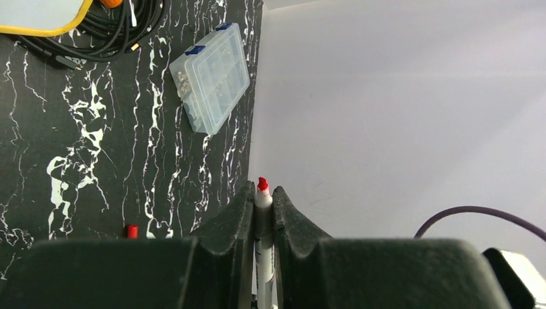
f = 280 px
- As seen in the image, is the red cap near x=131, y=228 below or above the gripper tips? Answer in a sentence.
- In the image, the red cap near x=131, y=228 is below the gripper tips.
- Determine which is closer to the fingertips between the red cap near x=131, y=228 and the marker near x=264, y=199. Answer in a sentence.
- Go with the marker.
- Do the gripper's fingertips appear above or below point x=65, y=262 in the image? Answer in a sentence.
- The gripper's fingertips appear above point x=65, y=262 in the image.
